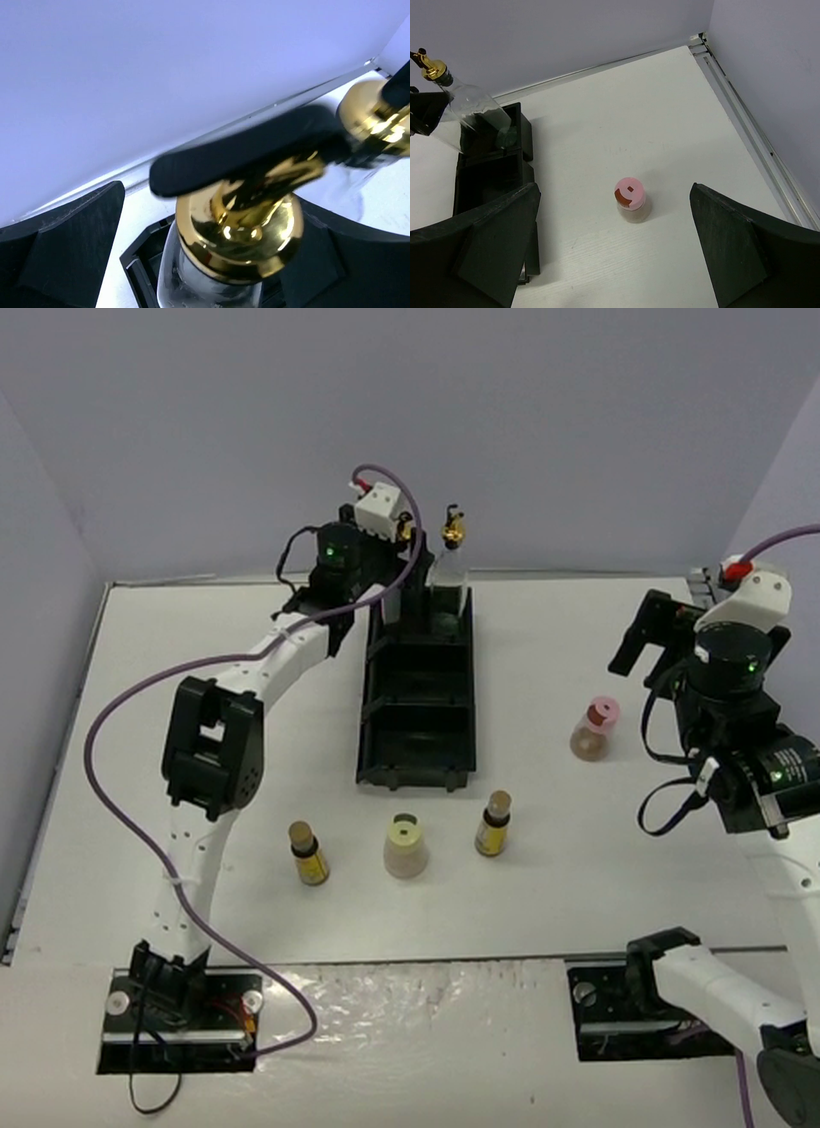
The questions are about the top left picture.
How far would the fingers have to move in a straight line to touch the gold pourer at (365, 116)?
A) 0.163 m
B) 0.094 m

B)

